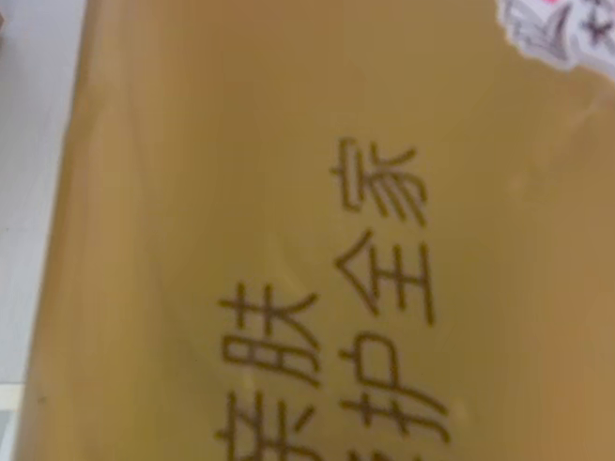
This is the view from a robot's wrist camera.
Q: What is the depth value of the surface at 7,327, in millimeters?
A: 192 millimeters, roughly.
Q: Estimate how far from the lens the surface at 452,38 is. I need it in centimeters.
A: Around 8.2 centimeters.
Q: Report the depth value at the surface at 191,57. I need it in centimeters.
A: I'd estimate 8.0 centimeters.
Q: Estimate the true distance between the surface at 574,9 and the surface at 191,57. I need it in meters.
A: About 0.049 meters, straight-line.
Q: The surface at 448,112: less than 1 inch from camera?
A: nope
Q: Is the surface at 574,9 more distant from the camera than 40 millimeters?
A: yep
